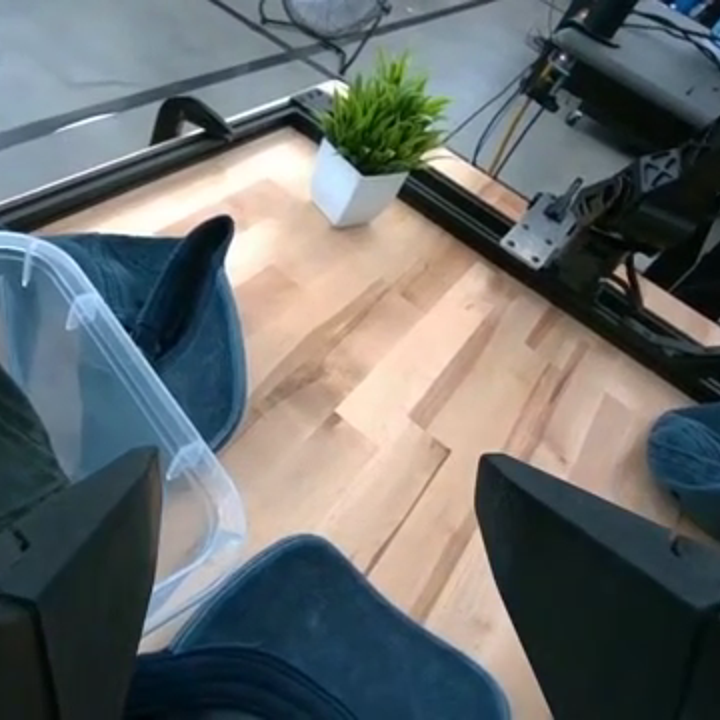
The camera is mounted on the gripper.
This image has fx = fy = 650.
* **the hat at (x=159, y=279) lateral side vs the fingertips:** left
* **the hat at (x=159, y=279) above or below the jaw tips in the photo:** above
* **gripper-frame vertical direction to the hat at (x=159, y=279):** down
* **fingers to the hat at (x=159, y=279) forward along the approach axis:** 0.352 m
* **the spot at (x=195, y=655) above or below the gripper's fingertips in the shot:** below
